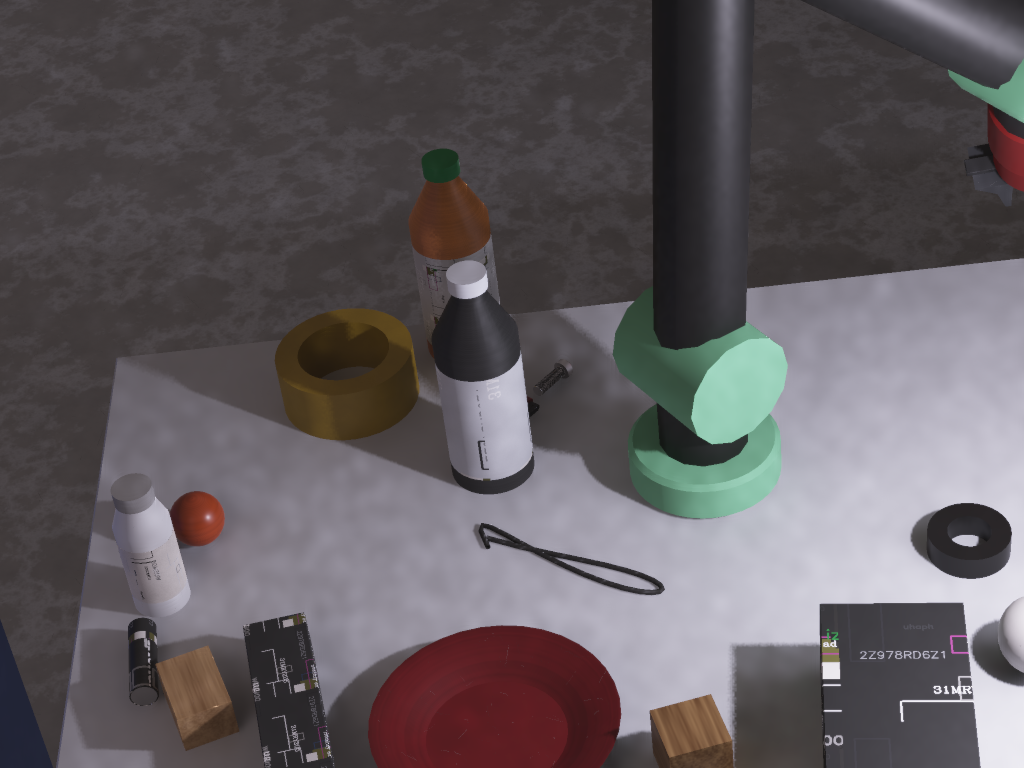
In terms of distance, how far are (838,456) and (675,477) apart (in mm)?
142

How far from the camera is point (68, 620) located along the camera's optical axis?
2725 millimetres

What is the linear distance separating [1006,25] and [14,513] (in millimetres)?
1803

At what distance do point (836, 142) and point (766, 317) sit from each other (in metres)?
1.610

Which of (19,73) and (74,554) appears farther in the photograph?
(19,73)

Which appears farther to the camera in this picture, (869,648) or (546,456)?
(546,456)

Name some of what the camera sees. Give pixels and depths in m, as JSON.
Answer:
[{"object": "bottle", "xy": [482, 386], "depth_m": 1.622}, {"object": "ball", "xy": [197, 518], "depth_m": 1.651}]

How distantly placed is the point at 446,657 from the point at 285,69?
91.54 inches

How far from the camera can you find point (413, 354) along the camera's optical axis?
1.777 m

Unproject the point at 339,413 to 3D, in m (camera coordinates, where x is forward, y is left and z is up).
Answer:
(1.741, 0.139, -0.024)

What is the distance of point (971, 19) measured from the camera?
1440mm

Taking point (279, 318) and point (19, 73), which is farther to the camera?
point (19, 73)

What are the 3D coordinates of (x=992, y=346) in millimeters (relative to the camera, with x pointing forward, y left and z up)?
(1770, -394, 31)

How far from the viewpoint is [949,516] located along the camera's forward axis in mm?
1595

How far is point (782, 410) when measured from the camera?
1.734 m

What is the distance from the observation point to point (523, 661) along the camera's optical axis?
1536 mm

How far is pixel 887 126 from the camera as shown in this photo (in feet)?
11.152

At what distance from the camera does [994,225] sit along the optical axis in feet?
10.404
